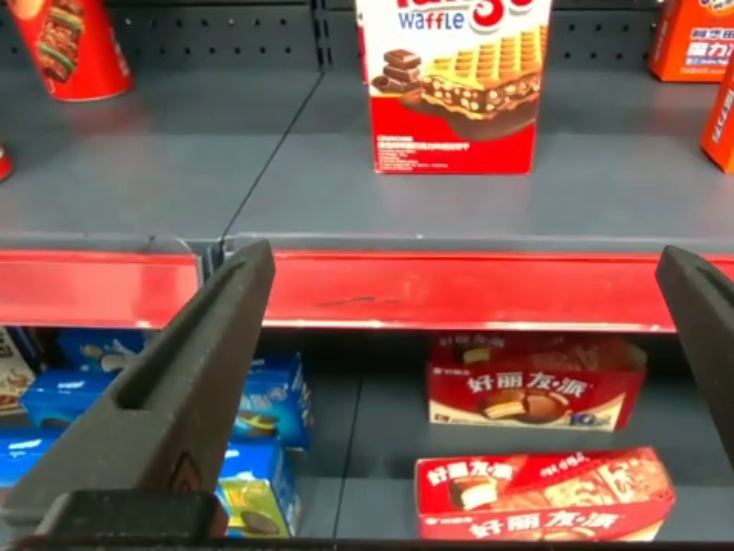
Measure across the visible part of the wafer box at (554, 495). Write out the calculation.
Physical size ~ 23.8 cm
Edge pixels: (416, 495), (673, 495)
Apparent size = 673 - 416 = 257 px
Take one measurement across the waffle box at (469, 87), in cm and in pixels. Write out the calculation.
Physical size ~ 9.7 cm
Edge pixels: (369, 87), (542, 87)
Apparent size = 542 - 369 = 173 px
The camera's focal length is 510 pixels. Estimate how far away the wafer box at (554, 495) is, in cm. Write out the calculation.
Distance = focal length * physical size / apparent size = 510 * 23.8 / 257 = 47.2 cm
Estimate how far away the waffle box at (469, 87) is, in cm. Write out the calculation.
Distance = focal length * physical size / apparent size = 510 * 9.7 / 173 = 28.6 cm
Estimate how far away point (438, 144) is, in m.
0.301
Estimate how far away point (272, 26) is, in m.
0.469
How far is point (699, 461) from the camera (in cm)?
61.2
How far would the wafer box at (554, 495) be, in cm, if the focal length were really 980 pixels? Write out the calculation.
Distance = focal length * physical size / apparent size = 980 * 23.8 / 257 = 90.8 cm
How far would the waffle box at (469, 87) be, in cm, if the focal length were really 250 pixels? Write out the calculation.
Distance = focal length * physical size / apparent size = 250 * 9.7 / 173 = 14.0 cm
